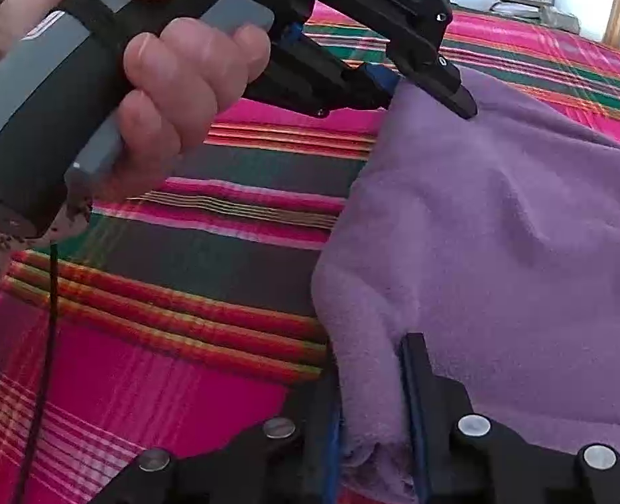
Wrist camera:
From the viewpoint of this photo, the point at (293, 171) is 23.8 centimeters away.
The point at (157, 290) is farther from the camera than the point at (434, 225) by 2.5 centimeters.
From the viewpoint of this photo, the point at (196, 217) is 21.5 centimeters away.
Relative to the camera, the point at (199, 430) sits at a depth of 13.7 centimeters.
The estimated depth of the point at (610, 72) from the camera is 37.8 centimeters.
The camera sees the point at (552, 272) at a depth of 15.0 centimeters.
